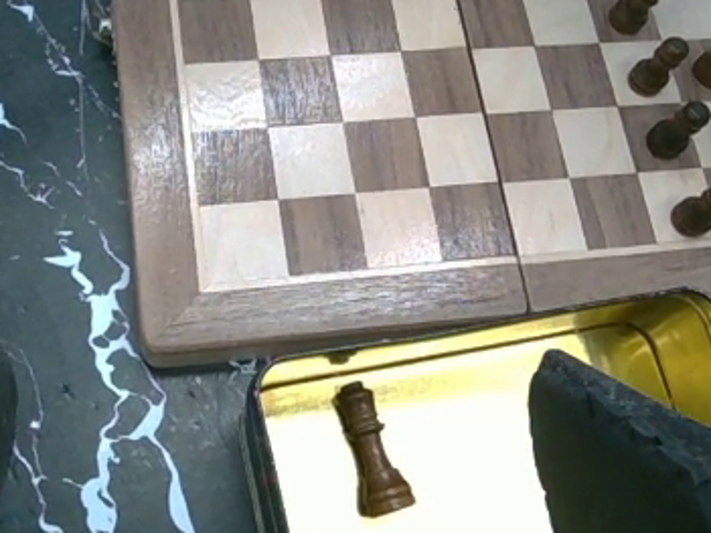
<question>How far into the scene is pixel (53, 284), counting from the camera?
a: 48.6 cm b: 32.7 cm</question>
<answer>b</answer>
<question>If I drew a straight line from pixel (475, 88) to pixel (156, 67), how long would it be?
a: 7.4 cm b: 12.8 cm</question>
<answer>b</answer>
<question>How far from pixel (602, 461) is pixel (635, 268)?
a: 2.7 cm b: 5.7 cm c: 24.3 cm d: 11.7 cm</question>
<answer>c</answer>
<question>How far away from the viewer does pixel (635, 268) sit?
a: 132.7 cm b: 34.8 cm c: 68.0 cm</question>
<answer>b</answer>
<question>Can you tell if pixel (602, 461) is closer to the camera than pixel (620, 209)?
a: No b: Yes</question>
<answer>b</answer>
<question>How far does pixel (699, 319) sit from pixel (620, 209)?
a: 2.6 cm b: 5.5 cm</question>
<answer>b</answer>
